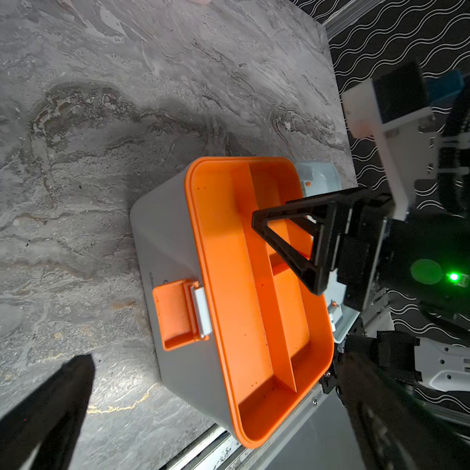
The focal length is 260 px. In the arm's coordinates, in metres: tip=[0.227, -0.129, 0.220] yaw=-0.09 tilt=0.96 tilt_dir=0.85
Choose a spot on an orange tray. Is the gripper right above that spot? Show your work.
Orange tray: at (272, 327)
Spot straight below the gripper: (78, 324)
Gap right in the picture ~ 0.147 m
Gap up in the picture ~ -0.004 m
Picture right, in the arm's axes = (cos(yaw), sin(yaw)) = (cos(-0.09), sin(-0.09)) = (0.996, -0.090)
Picture up, in the arm's axes = (-sin(yaw), cos(yaw)) = (0.090, 0.996)
Move = gap right * picture right + gap up * picture up = 0.147 * (0.996, -0.090) + (-0.004) * (0.090, 0.996) = (0.146, -0.017) m
Target = tip + move = (0.227, -0.129) + (0.146, -0.017) = (0.373, -0.146) m
Length of the move = sqrt(0.146**2 + (-0.017)**2) = 0.147 m
Lined up (within 0.02 m)? 0.147 >= 0.02, so no
